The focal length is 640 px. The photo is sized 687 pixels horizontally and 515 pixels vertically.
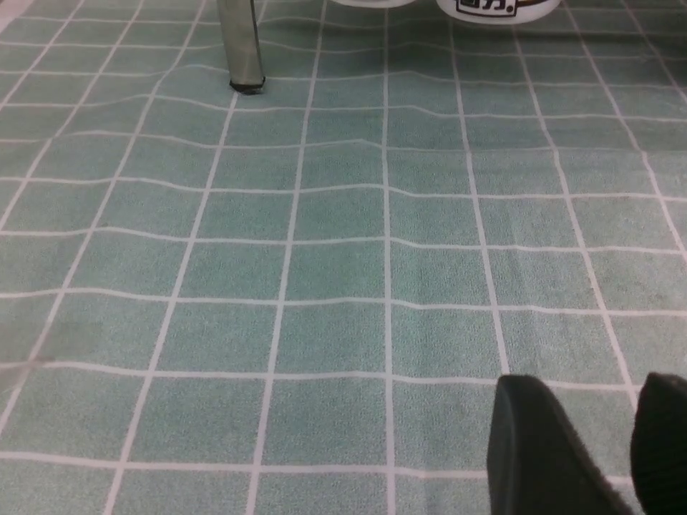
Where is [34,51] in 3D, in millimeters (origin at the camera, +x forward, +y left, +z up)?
(496, 235, 157)

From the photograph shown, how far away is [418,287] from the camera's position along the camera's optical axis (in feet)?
1.00

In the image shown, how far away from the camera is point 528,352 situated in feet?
0.90

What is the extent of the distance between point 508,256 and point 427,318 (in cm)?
6.0

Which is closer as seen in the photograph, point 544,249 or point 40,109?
point 544,249

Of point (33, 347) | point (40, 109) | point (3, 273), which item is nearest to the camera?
point (33, 347)

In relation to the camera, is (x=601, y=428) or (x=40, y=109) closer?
(x=601, y=428)

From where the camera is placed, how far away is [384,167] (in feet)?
1.24

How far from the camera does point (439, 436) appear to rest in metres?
0.25

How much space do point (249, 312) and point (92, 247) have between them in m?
0.10

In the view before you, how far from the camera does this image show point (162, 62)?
48.1 centimetres

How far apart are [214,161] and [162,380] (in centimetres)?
16.0

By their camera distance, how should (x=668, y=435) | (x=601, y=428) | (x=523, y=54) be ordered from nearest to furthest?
(x=668, y=435) < (x=601, y=428) < (x=523, y=54)

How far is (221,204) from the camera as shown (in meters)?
0.35

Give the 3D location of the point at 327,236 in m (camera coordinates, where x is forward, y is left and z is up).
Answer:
(0.333, 0.008, 0.011)

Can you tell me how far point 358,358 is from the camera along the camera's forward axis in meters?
0.27

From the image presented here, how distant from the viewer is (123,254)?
0.33 m

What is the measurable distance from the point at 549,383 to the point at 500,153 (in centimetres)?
16.9

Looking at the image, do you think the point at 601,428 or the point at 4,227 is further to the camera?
the point at 4,227

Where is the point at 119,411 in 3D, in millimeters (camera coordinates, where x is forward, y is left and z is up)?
(257, 89, -61)

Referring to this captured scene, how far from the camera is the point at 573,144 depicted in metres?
0.39

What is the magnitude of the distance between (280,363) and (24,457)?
102mm

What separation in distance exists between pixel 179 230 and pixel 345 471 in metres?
0.16
